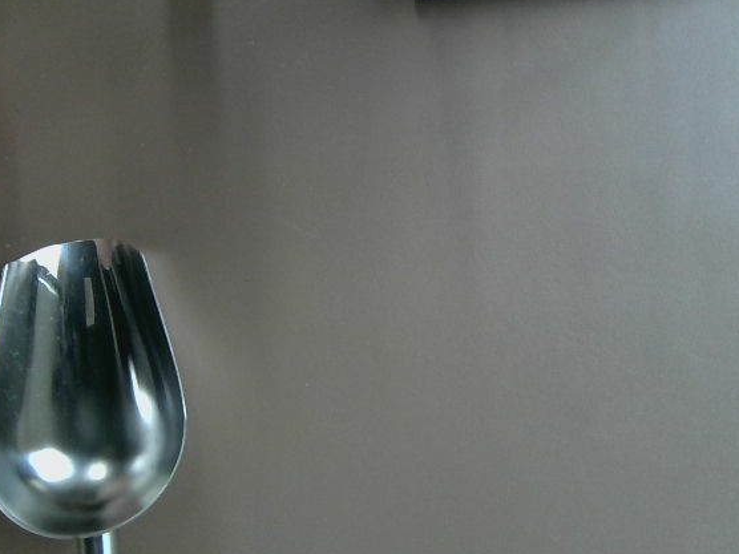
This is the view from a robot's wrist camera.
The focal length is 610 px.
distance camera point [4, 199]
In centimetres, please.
32.9 centimetres
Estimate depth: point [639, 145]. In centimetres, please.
36.9 centimetres
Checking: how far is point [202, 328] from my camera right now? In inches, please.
13.4 inches
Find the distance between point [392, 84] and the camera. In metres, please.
0.354 metres
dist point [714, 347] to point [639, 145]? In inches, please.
5.1 inches
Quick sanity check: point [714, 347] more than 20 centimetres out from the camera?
Yep
